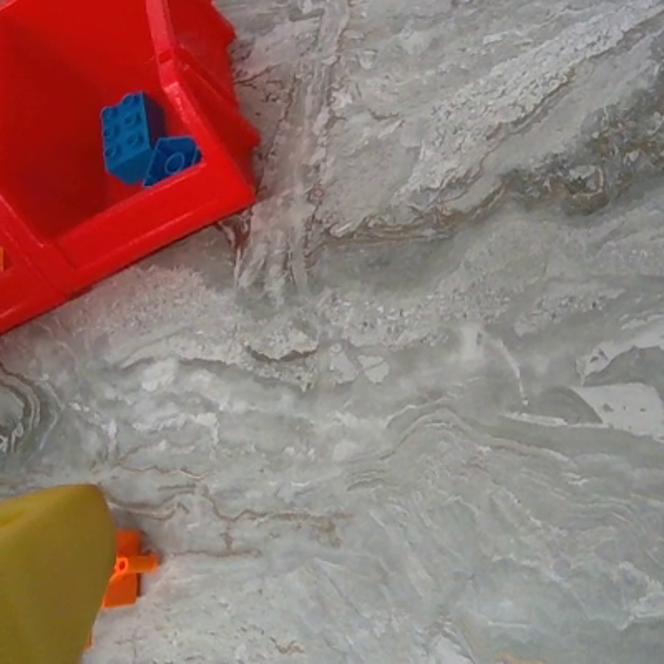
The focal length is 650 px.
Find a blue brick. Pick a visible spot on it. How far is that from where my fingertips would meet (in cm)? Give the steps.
Where the fingertips would meet: at (431, 511), depth ≈ 9.3 cm
Blue brick: at (131, 125), depth ≈ 38.0 cm
Forward = object depth - fingertip depth = 38.0 - 9.3 = 28.7 cm
Right of the fingertips ≈ -17.3 cm
Down from the fingertips ≈ -11.8 cm
Straight-line distance = √(forward² + right² + down²) = √(28.7² + (-17.3)² + (-11.8)²) = 35.5 cm
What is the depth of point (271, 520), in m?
0.287
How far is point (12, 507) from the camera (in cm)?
8.3
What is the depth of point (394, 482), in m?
0.273
